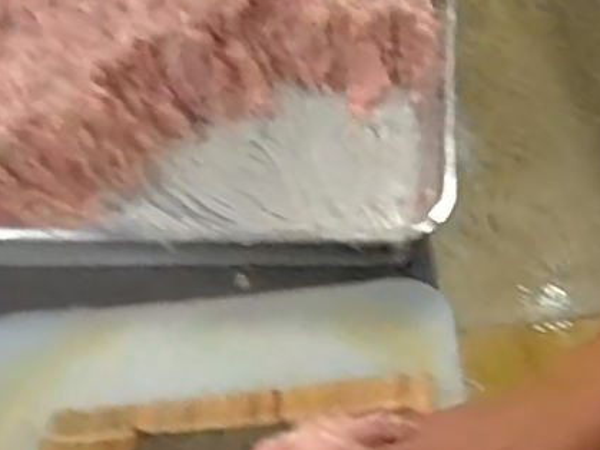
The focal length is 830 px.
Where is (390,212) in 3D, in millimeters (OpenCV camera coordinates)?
(76, -10, 693)

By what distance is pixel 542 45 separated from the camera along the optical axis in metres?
2.02

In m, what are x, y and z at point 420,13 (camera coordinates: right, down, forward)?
(0.113, -0.201, 0.767)

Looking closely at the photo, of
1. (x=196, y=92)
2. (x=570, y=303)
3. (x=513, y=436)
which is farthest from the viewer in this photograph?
(x=570, y=303)

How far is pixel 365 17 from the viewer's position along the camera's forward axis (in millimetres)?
771

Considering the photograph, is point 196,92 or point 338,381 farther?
point 196,92

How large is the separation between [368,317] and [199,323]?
0.12 meters

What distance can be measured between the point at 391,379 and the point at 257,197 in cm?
22.7

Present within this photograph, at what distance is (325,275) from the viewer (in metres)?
0.67

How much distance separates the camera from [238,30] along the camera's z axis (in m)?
0.80

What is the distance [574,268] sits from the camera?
1.67 m

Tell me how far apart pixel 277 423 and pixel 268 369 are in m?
0.05

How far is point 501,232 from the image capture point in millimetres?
1715

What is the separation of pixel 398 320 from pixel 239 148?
251mm

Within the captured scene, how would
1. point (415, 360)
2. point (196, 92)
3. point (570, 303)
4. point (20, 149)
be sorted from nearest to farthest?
point (415, 360), point (20, 149), point (196, 92), point (570, 303)

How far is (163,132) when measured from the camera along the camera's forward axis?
775 mm

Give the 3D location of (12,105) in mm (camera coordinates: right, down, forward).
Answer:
(-226, -98, 717)

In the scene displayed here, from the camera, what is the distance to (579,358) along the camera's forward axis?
0.45 meters

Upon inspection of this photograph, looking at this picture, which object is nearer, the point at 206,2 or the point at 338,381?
the point at 338,381

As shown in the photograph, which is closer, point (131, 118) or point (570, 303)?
point (131, 118)

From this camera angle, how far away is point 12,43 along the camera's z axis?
30.33 inches

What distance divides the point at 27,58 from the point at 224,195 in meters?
0.20

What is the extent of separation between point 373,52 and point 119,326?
1.128 feet
